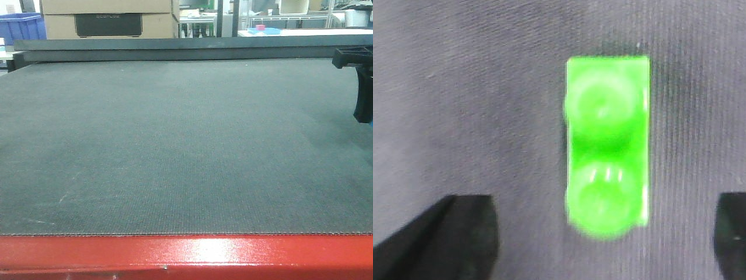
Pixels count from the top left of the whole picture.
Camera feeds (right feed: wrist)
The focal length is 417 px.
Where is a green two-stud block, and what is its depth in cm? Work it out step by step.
Location: (606, 147)
Edge pixels: (606, 57), (606, 238)
Size in pixels = 238 - 57 = 181 px
Actual size ≈ 6.3 cm
Depth = focal length · actual size / size in pixels = 417 · 6.3 / 181 = 14.5 cm
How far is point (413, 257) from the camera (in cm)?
8.3
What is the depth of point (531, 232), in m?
0.193
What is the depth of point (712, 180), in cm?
17.9
